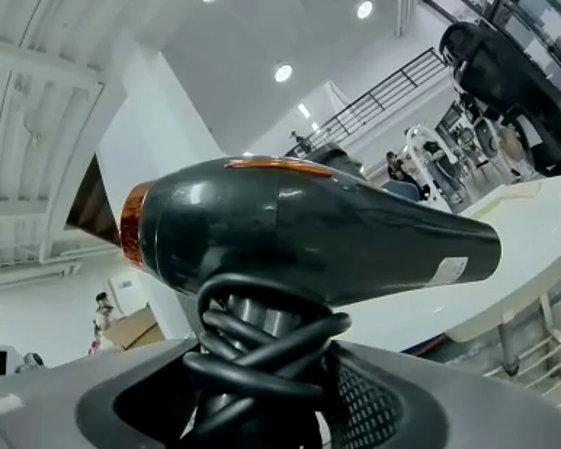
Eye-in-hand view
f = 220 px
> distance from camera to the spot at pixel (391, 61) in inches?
191.7
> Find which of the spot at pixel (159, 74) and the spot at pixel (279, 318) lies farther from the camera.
spot at pixel (159, 74)
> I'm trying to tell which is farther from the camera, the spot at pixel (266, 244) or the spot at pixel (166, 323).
spot at pixel (166, 323)
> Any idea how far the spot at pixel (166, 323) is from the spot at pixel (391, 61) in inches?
285.4
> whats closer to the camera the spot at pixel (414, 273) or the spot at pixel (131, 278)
spot at pixel (414, 273)
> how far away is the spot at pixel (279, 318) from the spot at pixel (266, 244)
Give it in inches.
1.4
